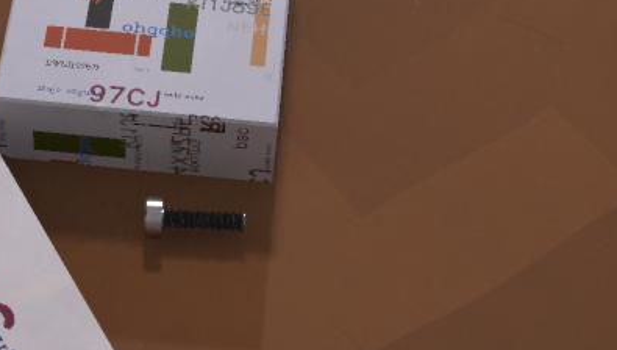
What is the depth value of the bolt located at (186, 219)? I need it in inches.
Answer: 21.6 inches.
Camera distance of the box located at (147, 32)? I need it in inches.
Answer: 22.2 inches.
Would you say pixel (586, 14) is behind pixel (200, 346), depth-wise, from the camera's view? Return a boolean.
Answer: True
What depth would a depth sensor at the camera report for pixel (278, 52)? I need it in inches.
Answer: 22.2 inches.
